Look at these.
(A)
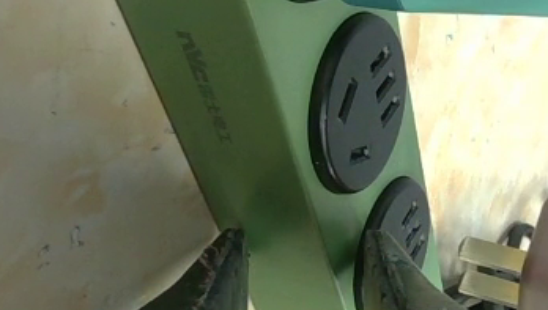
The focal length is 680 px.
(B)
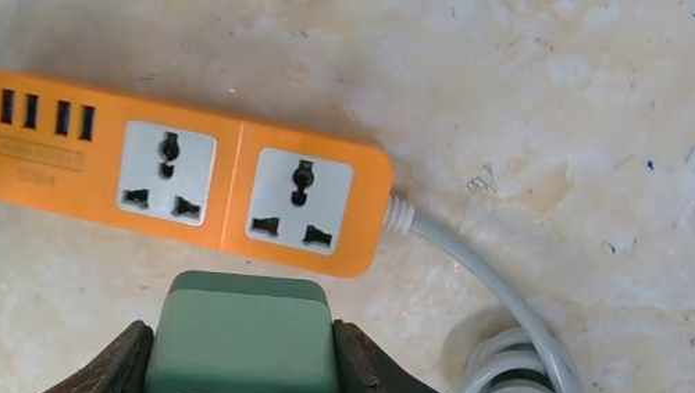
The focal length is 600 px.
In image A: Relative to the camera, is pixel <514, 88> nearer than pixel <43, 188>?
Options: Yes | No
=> No
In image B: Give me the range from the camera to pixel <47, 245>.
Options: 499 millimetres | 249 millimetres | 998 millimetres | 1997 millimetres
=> 249 millimetres
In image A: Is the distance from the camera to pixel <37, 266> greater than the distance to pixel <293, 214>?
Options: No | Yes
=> No
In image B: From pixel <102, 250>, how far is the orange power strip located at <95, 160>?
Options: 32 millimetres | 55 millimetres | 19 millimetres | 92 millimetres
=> 55 millimetres
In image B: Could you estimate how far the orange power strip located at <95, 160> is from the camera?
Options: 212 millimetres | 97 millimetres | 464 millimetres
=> 212 millimetres
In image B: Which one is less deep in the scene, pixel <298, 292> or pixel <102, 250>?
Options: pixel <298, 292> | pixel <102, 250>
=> pixel <298, 292>
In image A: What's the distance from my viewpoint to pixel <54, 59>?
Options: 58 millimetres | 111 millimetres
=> 111 millimetres
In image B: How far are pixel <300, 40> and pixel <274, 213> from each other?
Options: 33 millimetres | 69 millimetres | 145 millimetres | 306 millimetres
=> 69 millimetres
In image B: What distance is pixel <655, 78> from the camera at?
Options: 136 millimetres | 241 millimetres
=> 241 millimetres
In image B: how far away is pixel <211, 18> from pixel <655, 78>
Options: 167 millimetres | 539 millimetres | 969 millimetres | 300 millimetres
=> 167 millimetres
